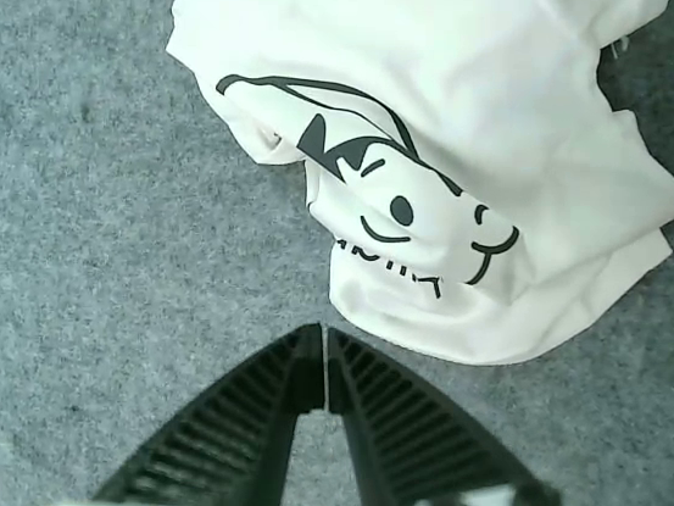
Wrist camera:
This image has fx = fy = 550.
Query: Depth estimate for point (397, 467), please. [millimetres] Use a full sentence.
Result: The range from the camera to point (397, 467) is 87 millimetres.
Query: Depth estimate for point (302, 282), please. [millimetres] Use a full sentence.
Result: The range from the camera to point (302, 282) is 262 millimetres.
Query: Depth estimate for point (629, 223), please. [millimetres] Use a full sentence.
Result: The range from the camera to point (629, 223) is 188 millimetres.
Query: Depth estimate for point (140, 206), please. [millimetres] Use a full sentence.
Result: The range from the camera to point (140, 206) is 283 millimetres.
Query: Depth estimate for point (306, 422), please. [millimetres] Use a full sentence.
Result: The range from the camera to point (306, 422) is 269 millimetres.
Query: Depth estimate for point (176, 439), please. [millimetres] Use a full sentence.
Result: The range from the camera to point (176, 439) is 94 millimetres.
